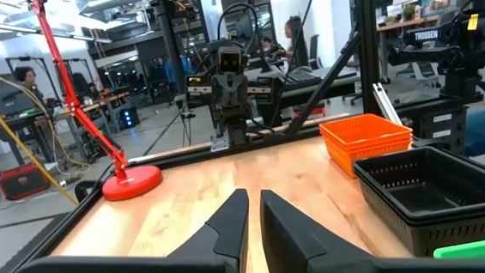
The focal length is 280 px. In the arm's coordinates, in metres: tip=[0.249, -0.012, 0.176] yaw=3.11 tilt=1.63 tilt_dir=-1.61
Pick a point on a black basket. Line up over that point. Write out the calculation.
Black basket: at (431, 193)
Spot straight below the gripper: below the picture
Gap right in the picture ≈ 0.249 m
Gap up in the picture ≈ 0.264 m
Picture right, in the arm's axes = (cos(yaw), sin(yaw)) = (cos(3.11), sin(3.11)) = (-1.000, 0.032)
Picture up, in the arm's axes = (-sin(yaw), cos(yaw)) = (-0.032, -1.000)
Move = gap right × picture right + gap up × picture up = 0.249 × (-1.000, 0.032) + 0.264 × (-0.032, -1.000) = (-0.257, -0.256) m
Goal = tip + move = (0.249, -0.012) + (-0.257, -0.256) = (-0.008, -0.268) m
Length of the move = √((-0.257)² + (-0.256)²) = 0.363 m
Already lined up (within 0.02 m)? 0.363 ≥ 0.02, so no
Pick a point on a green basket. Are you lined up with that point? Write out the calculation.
Green basket: at (482, 249)
Spot straight below the gripper: below the picture
Gap right in the picture ≈ 0.164 m
Gap up in the picture ≈ 0.084 m
Picture right, in the arm's axes = (cos(yaw), sin(yaw)) = (cos(3.11), sin(3.11)) = (-1.000, 0.032)
Picture up, in the arm's axes = (-sin(yaw), cos(yaw)) = (-0.032, -1.000)
Move = gap right × picture right + gap up × picture up = 0.164 × (-1.000, 0.032) + 0.084 × (-0.032, -1.000) = (-0.167, -0.079) m
Goal = tip + move = (0.249, -0.012) + (-0.167, -0.079) = (0.082, -0.091) m
Length of the move = √((-0.167)² + (-0.079)²) = 0.185 m
Lined up (within 0.02 m)? 0.185 ≥ 0.02, so no
